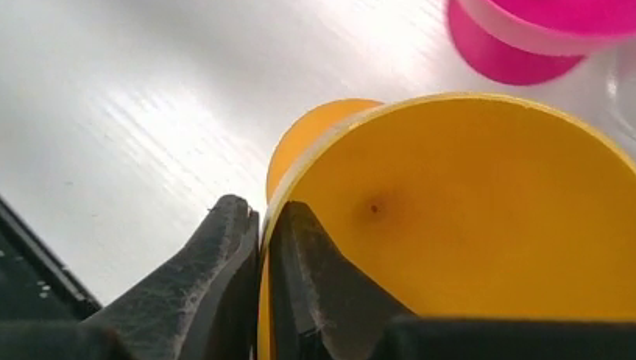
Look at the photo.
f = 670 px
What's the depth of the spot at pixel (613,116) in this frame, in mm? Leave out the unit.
334
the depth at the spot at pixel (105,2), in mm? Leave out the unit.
377
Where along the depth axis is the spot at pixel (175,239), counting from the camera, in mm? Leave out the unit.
376
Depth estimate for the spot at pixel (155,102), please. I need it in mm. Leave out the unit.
375
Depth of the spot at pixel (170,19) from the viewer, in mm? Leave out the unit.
370
